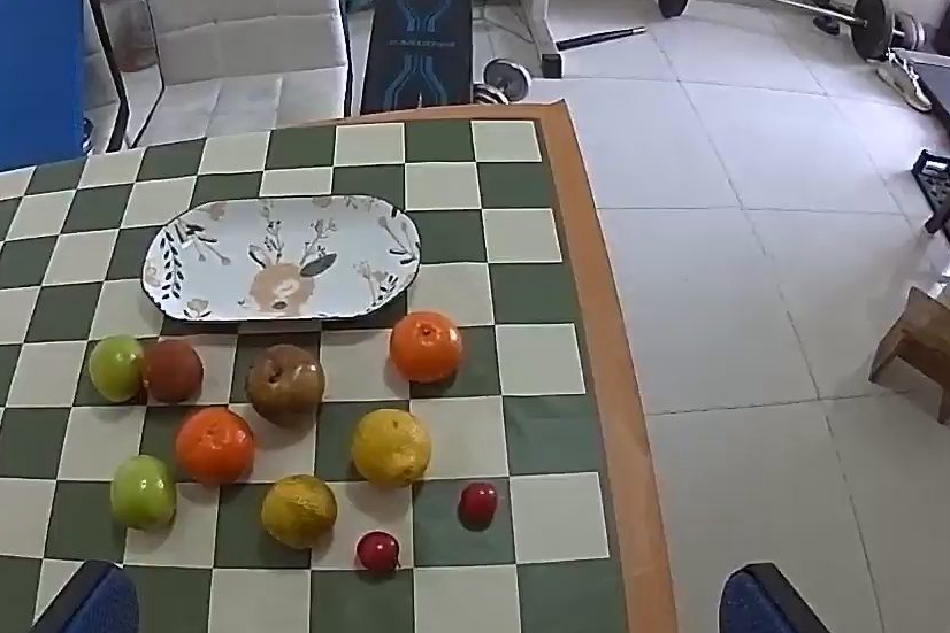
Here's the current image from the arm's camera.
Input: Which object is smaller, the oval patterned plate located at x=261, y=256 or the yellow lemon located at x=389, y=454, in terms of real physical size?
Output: yellow lemon
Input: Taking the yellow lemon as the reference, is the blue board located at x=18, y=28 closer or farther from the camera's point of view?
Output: farther
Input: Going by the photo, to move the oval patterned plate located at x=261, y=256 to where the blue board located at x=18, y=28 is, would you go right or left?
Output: left
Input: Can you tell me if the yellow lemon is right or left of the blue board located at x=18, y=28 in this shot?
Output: right
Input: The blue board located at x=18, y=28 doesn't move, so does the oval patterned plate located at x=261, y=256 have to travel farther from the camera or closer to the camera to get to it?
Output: farther
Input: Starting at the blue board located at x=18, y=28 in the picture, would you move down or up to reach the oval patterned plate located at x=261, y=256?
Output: down
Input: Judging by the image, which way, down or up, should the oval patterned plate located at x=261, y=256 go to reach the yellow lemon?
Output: down
